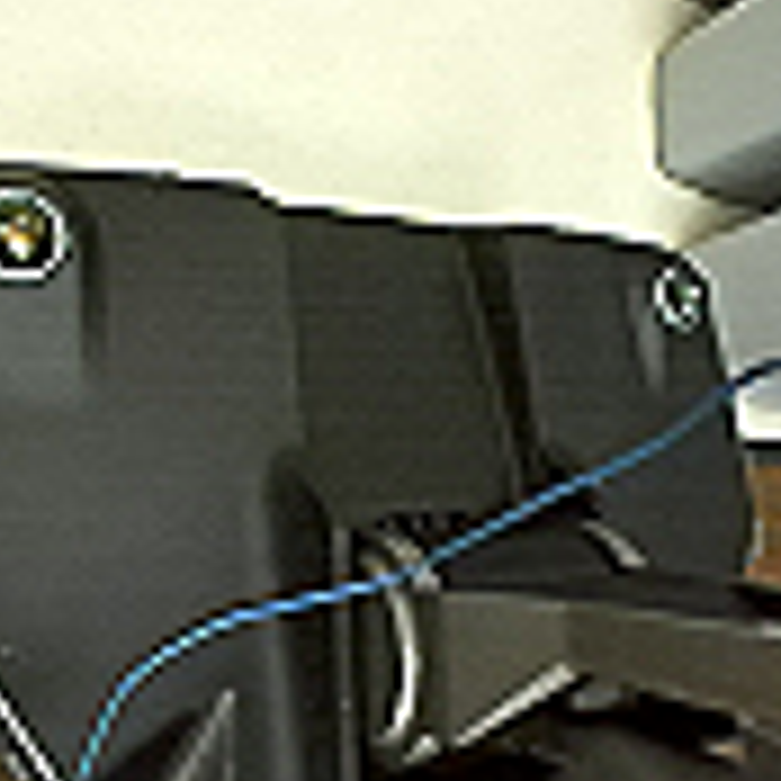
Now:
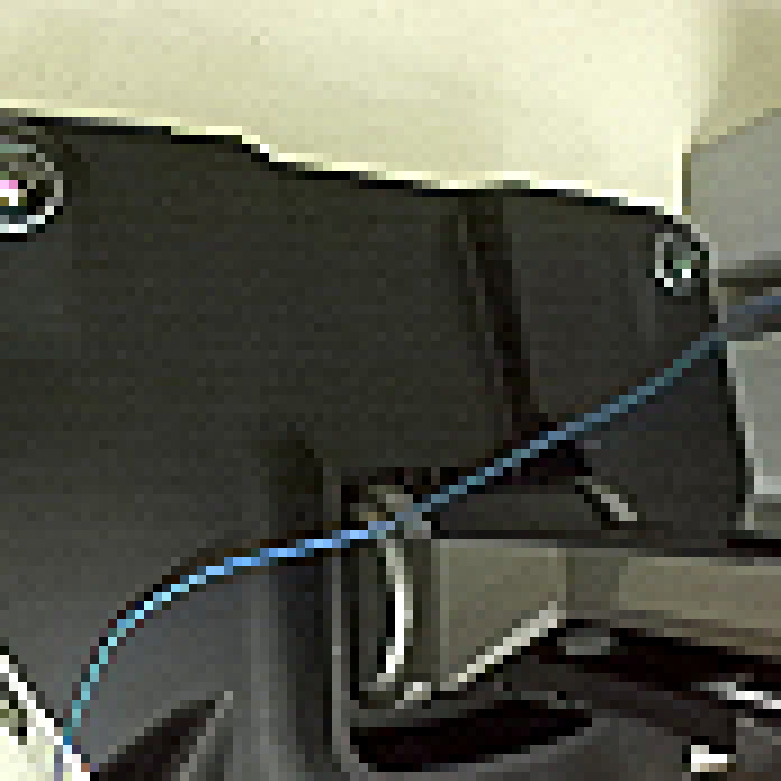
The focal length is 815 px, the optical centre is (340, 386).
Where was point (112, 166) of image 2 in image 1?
[119, 212]
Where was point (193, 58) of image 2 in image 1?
[195, 97]
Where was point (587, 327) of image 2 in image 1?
[591, 364]
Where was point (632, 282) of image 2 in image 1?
[635, 318]
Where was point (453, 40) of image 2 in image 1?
[452, 76]
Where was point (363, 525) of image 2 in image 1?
[370, 578]
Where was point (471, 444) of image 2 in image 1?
[475, 486]
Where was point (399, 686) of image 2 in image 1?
[408, 741]
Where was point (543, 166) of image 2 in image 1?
[542, 198]
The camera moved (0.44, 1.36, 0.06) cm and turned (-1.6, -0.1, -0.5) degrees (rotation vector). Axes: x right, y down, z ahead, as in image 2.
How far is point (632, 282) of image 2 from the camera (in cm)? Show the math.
In image 1: (635, 318)
Lens distortion: small
With the camera's turn undone = (635, 318) rotated by (1.6, 0.1, 0.5) degrees = (638, 298)
Parallax in y = 298 - 282 = 16 px
Pixels from centre = 298 - 386 = -88 px
Depth = (focal length * move down - pixels from centre * move ahead) / parallax = (815 * 1.36 - (-88) * 0.06) / 16 = (1108.4 - (-5.28)) / 16 = 1113.68 / 16 = 69.6 cm
